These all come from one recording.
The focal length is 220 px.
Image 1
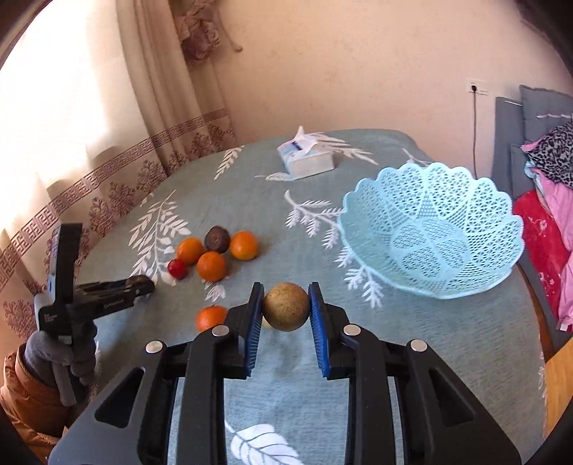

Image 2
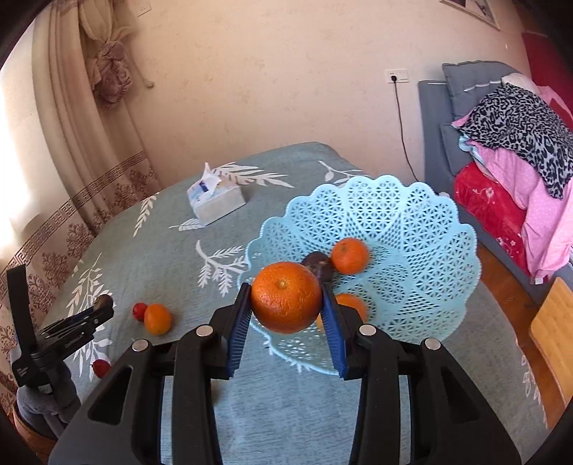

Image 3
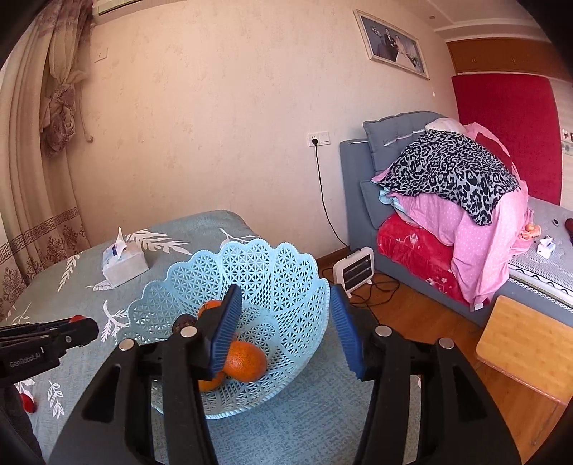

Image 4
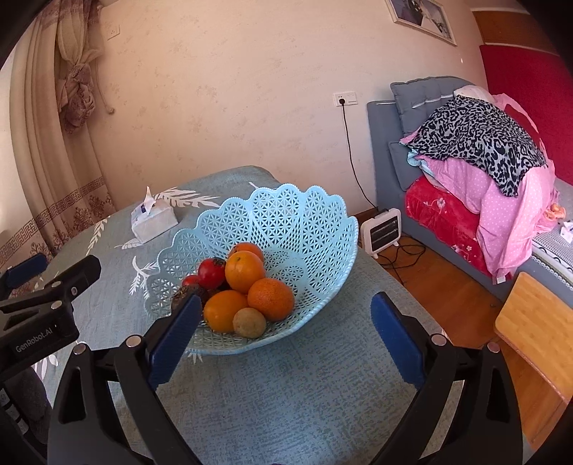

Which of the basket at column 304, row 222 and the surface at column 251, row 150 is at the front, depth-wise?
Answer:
basket at column 304, row 222
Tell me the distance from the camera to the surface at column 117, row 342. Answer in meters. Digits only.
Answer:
0.183
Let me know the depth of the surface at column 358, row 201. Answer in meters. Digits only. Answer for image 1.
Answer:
0.264
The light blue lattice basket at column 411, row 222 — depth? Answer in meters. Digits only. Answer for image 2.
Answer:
0.212
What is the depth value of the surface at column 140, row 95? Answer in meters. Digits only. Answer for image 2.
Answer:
0.838
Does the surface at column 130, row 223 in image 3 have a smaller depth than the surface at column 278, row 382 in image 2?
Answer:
Nope
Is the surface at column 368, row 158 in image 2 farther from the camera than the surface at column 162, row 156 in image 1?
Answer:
Yep
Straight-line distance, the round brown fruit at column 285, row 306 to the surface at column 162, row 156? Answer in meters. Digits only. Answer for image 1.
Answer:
0.827
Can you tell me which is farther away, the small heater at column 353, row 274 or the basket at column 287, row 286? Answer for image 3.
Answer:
small heater
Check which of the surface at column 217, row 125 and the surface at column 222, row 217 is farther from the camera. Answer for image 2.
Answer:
surface at column 217, row 125
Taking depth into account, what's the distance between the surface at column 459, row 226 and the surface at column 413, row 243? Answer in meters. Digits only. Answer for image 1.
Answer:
0.076
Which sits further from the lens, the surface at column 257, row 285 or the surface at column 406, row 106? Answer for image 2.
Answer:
surface at column 406, row 106
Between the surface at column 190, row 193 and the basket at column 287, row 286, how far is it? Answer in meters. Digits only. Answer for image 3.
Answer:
1.069
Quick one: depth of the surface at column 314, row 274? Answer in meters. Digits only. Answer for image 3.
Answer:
0.200
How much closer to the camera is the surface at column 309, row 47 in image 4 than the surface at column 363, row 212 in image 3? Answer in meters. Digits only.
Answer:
0.460
